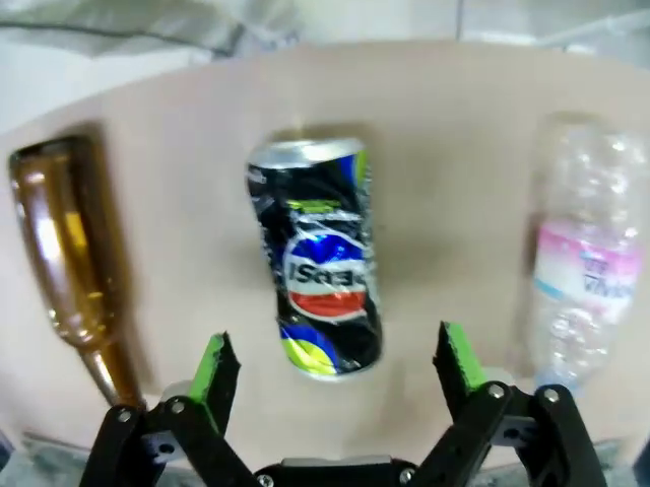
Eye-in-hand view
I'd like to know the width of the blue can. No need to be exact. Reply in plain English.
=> The width of the blue can is 5 centimetres.
